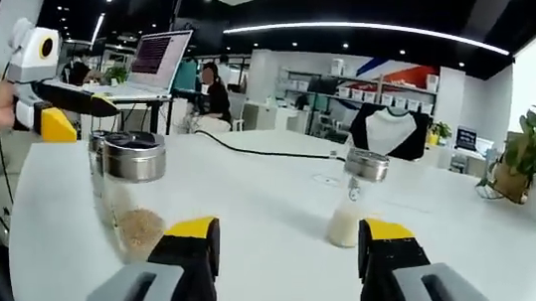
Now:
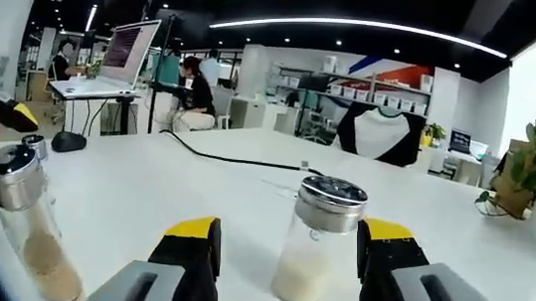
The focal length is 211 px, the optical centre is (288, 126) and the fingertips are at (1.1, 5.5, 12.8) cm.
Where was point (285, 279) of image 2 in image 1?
[338, 225]
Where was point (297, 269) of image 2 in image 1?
[348, 214]
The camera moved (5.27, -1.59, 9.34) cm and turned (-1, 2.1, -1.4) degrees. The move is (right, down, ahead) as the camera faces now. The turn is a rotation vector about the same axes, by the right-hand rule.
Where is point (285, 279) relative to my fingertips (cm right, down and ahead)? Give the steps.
In image 1: (338, 225)
Lens distortion: too large to triangulate
Depth by eye ≈ 15.2 cm
Right of the camera ≈ -0.2 cm
Down from the camera ≈ 13.7 cm
From the fingertips = (right, down, depth) − fingertips = (-0.2, 13.7, 15.2) − (1.1, 5.5, 12.8) = (-1.3, 8.2, 2.4) cm
Between the fingers? no
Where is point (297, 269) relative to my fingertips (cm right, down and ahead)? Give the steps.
In image 1: (348, 214)
Lens distortion: too large to triangulate
Depth by eye ≈ 14.6 cm
Right of the camera ≈ 0.8 cm
Down from the camera ≈ 11.9 cm
From the fingertips = (right, down, depth) − fingertips = (0.8, 11.9, 14.6) − (1.1, 5.5, 12.8) = (-0.3, 6.4, 1.8) cm
Between the fingers? no
